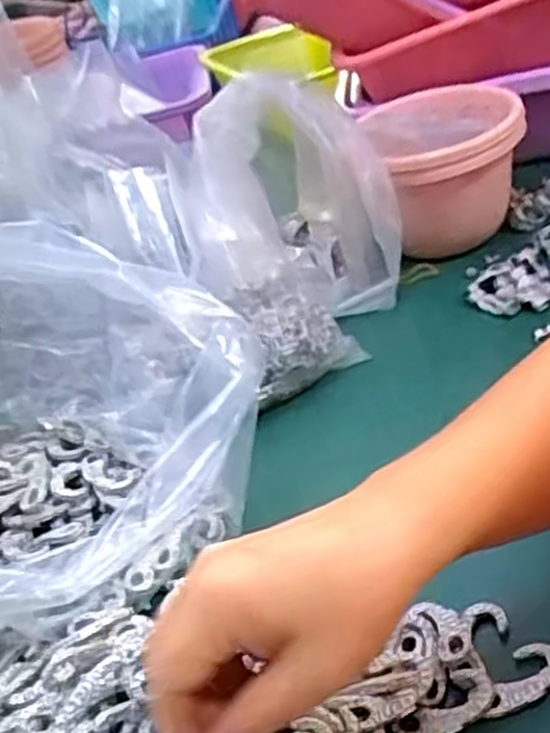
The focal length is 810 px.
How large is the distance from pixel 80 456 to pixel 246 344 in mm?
181

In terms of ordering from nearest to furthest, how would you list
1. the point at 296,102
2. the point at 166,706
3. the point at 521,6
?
1. the point at 166,706
2. the point at 296,102
3. the point at 521,6

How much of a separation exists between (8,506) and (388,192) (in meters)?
0.36

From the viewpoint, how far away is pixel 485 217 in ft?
2.27

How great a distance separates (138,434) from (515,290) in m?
0.30

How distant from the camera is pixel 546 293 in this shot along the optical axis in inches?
23.94

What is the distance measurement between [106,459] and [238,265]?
0.606 feet

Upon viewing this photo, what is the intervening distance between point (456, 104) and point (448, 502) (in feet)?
1.65

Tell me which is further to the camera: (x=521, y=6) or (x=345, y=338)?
(x=521, y=6)

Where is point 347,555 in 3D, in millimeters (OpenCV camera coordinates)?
(25, 66, 277)

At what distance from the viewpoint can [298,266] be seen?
0.67 meters

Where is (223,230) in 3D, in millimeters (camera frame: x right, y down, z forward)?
(-37, -99, 662)

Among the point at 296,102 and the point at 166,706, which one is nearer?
the point at 166,706

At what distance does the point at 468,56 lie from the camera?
0.74 m

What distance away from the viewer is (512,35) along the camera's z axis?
0.73 meters

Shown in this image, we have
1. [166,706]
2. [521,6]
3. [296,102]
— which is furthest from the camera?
[521,6]

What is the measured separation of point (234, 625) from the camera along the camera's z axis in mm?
273

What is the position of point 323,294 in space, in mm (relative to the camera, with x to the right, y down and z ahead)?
(41, -53, 665)

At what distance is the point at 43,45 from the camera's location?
1252 millimetres

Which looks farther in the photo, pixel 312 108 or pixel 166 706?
pixel 312 108

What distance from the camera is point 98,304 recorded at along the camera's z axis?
2.053ft

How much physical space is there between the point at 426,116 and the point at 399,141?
0.06 m

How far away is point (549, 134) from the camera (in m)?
0.75
